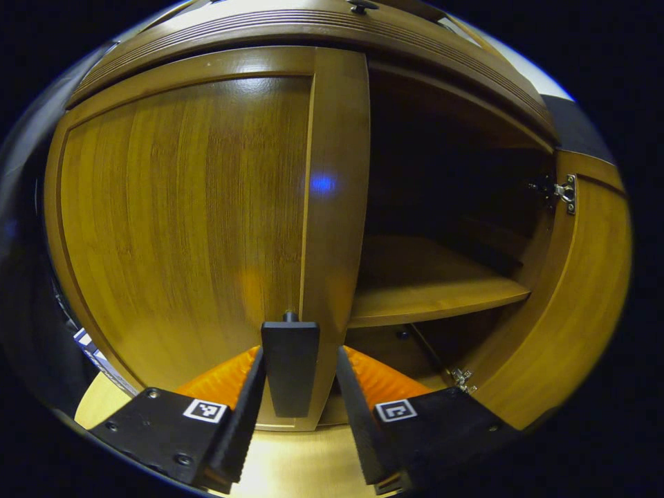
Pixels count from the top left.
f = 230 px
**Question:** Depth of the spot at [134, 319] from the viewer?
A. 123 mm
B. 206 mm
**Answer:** A

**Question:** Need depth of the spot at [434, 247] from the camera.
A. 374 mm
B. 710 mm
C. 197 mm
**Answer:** A

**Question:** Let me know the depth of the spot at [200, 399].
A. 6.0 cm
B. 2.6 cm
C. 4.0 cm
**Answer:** A

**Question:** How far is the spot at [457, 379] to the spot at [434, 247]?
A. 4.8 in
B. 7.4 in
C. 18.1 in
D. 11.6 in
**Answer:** D

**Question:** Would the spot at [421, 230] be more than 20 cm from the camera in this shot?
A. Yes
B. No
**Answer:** A

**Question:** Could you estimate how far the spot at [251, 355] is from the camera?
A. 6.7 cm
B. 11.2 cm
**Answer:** B

